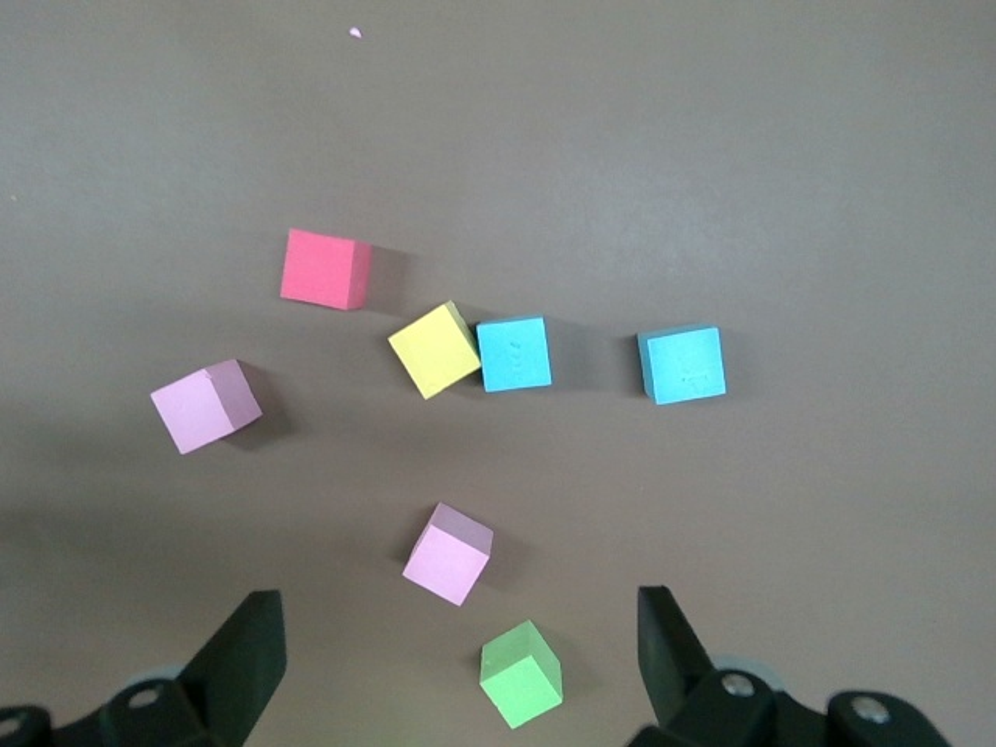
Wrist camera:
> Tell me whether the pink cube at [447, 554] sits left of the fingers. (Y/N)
Y.
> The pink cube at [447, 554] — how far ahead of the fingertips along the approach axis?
Looks like 378 mm.
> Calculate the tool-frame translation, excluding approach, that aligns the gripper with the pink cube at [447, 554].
It's 36 mm left and 150 mm down.
